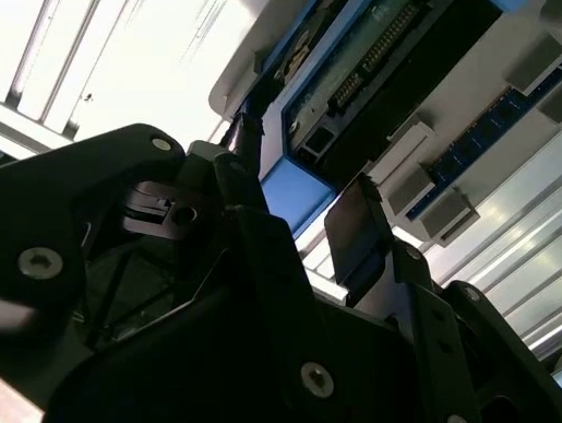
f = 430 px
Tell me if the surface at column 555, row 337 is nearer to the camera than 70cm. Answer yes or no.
yes
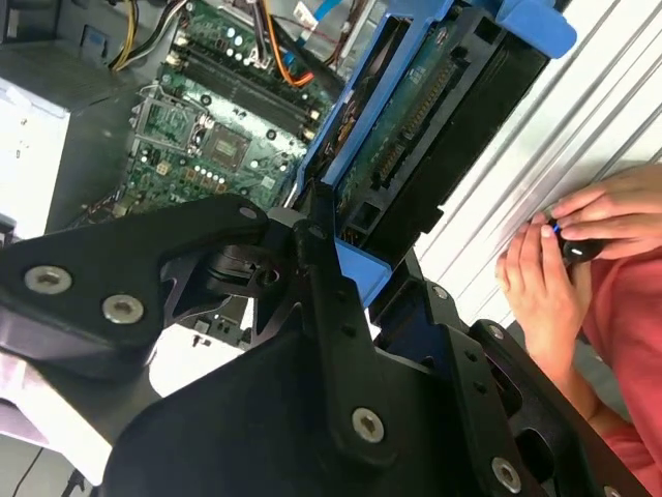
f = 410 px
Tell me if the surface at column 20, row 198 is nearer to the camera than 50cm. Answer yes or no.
yes
